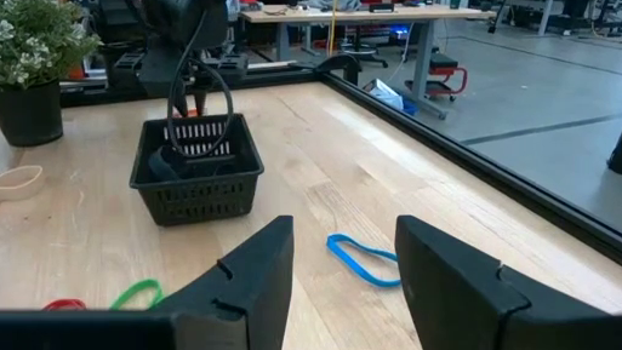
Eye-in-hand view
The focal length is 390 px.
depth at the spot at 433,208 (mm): 402
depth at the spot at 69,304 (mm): 277
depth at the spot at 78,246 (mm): 332
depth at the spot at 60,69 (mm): 455
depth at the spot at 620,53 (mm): 4770
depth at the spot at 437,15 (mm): 2615
